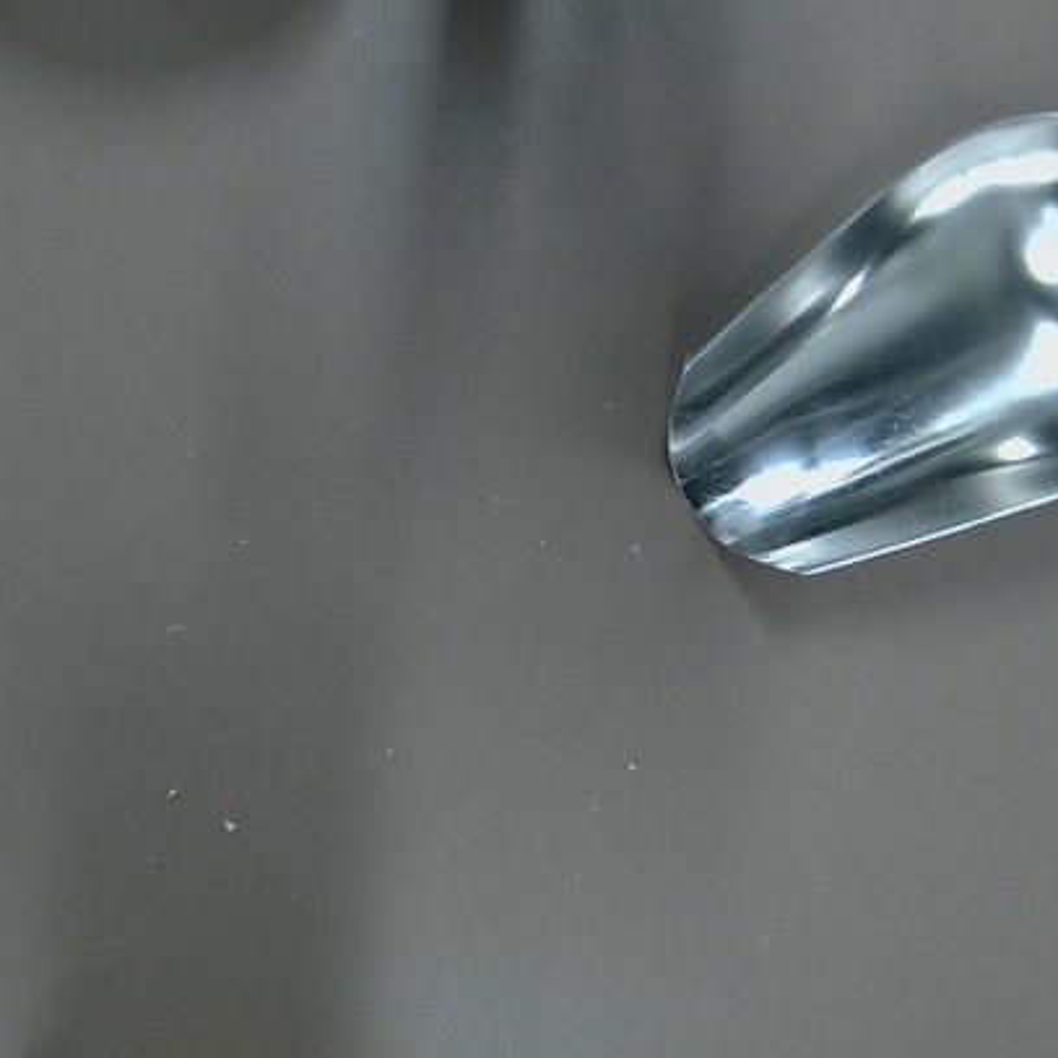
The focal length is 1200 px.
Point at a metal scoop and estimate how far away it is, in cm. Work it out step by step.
Position in the image: (1020, 323)
Opposite edges: (904, 174), (1036, 503)
Size in pixels = √((1036 − 904)² + (503 − 174)²) = 354 px
Physical size ≈ 9.5 cm
Distance from the camera = focal length × physical size ÷ size in pixels = 1200 × 9.5 ÷ 354 = 32.2 cm
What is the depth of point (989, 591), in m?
0.348
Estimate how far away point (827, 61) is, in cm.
35.7
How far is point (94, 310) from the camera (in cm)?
35.9
